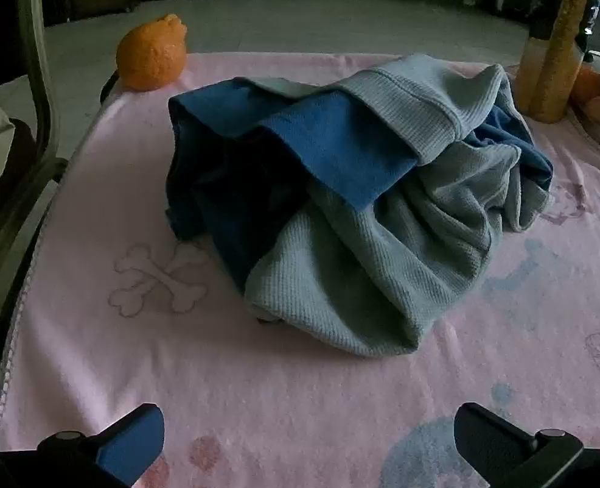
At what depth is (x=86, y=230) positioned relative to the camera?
1.293 ft

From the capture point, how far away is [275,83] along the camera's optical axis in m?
0.385

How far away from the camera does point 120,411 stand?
0.898 feet

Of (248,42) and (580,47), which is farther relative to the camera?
(248,42)

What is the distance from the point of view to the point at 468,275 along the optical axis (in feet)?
1.148

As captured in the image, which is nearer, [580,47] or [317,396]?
[317,396]

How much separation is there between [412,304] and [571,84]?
0.447 metres

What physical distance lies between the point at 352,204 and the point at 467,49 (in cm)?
174.2

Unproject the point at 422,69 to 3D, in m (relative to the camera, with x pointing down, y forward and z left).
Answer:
(-0.159, 0.378, -0.107)

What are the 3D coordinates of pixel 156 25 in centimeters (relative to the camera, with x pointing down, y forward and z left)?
(-28.7, 52.3, 18.5)

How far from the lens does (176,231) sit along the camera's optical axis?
0.379 m

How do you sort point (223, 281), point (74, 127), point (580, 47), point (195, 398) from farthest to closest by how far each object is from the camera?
point (74, 127) > point (580, 47) > point (223, 281) > point (195, 398)

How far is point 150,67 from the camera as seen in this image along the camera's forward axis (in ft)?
1.727

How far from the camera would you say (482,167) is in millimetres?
342

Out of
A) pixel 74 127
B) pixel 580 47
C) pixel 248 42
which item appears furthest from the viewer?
pixel 248 42

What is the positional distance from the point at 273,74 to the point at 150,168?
23.7cm

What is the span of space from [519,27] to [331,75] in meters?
2.034

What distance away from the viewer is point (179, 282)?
1.162 ft

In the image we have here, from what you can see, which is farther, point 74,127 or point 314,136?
point 74,127

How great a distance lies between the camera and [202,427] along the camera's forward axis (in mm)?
272

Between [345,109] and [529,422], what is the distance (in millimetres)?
261

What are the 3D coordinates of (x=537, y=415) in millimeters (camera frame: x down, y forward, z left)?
(120, 280, -172)

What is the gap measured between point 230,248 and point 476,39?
1920mm
